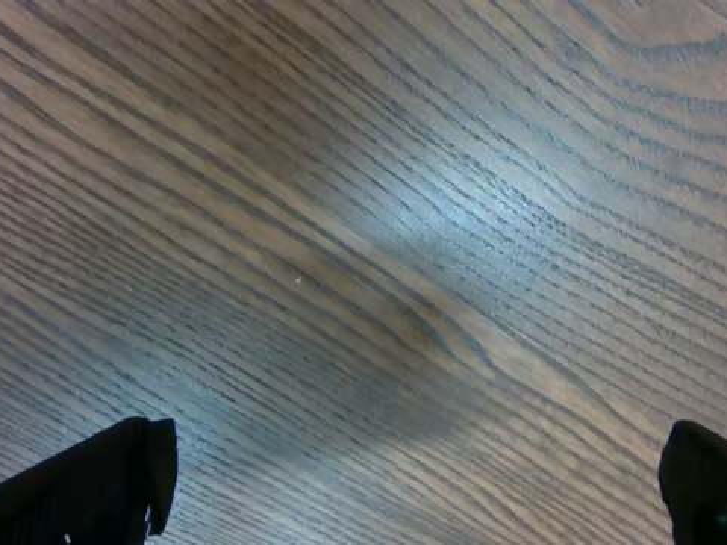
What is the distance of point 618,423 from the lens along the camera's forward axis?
17.4 cm

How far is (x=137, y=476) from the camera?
0.09m

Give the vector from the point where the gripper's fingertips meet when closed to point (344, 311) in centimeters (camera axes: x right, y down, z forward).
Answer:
(-1.2, -2.2, 6.5)

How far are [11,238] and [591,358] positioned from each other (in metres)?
0.19

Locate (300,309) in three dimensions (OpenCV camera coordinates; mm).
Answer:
(-20, 12, 159)

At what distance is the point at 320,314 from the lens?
160 millimetres

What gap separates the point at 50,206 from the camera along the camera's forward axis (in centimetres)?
14.9

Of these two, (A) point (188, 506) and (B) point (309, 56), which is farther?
(A) point (188, 506)

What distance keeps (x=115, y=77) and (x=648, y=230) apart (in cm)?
17.3

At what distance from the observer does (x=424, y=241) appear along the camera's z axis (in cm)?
15.7

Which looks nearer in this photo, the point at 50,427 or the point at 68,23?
the point at 68,23

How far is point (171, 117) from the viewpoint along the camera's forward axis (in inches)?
5.76

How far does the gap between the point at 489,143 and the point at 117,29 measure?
11.2cm

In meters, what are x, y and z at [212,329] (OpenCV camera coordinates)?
(-0.047, 0.018, 0.158)

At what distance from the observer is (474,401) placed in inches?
6.64

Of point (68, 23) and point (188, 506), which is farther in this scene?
point (188, 506)

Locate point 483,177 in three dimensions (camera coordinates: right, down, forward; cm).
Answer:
(3.9, -3.0, 15.5)

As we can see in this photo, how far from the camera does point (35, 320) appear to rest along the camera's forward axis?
154mm

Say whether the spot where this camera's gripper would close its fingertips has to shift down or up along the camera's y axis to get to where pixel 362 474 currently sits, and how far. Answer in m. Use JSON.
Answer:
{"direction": "down", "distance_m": 0.036}

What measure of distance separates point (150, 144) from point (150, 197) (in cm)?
1.5

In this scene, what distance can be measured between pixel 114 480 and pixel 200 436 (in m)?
0.09

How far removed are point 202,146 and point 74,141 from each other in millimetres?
35

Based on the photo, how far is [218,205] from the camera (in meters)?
0.15

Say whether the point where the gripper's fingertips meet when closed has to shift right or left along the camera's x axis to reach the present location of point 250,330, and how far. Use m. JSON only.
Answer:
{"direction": "left", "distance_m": 0.042}

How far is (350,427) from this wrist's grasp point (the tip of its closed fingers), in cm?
7.6
